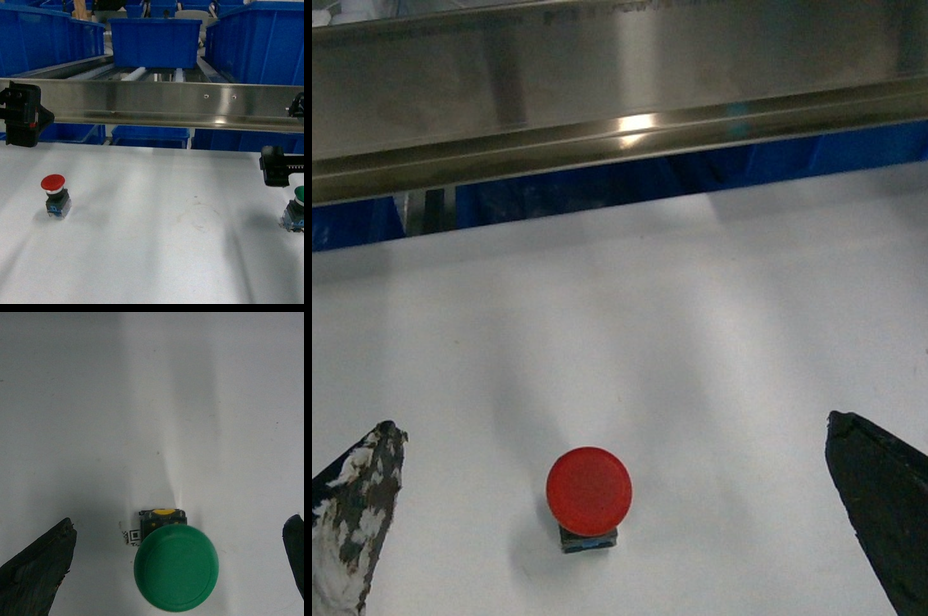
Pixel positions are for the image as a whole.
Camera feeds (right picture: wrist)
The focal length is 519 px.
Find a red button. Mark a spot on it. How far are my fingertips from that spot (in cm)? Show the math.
Where the fingertips would meet: pixel (620, 436), depth ≈ 10.0 cm
Red button: pixel (588, 493), depth ≈ 22.6 cm
Forward = object depth - fingertip depth = 22.6 - 10.0 = 12.6 cm
Right of the fingertips ≈ -0.3 cm
Down from the fingertips ≈ 5.4 cm
Distance = sqrt(forward^2 + right^2 + down^2) = sqrt(12.6^2 + (-0.3)^2 + 5.4^2) = 13.7 cm
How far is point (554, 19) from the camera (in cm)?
26.5
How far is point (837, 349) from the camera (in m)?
0.347
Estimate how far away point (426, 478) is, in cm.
30.5
